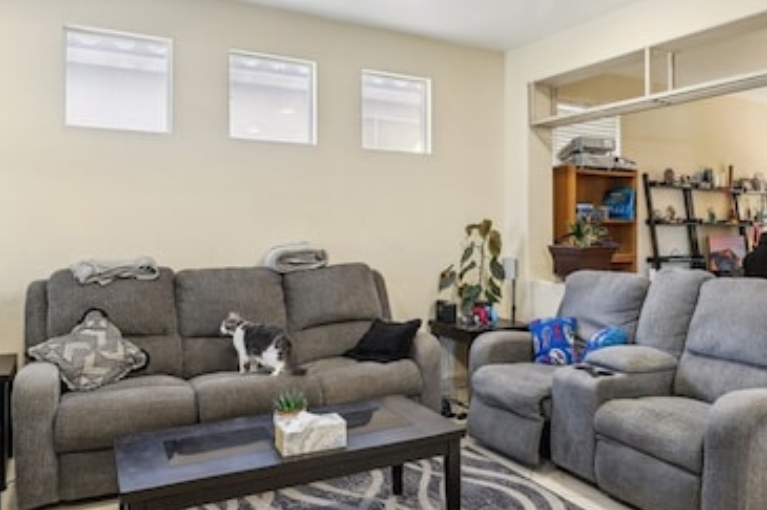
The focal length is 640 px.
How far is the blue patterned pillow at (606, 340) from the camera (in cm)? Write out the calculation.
Edge pixels: (585, 345), (628, 334)
Real size: about 25.7 cm
Size in the image = sqrt((628 - 585)^2 + (345 - 334)^2) = 44 px
Depth = focal length * real size / size in the image = 640 * 25.7 / 44 = 373.8 cm
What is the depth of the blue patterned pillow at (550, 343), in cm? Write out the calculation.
Edge pixels: (555, 316), (555, 365)
Real size: about 30.5 cm
Size in the image = 365 - 316 = 49 px
Depth = focal length * real size / size in the image = 640 * 30.5 / 49 = 398.4 cm
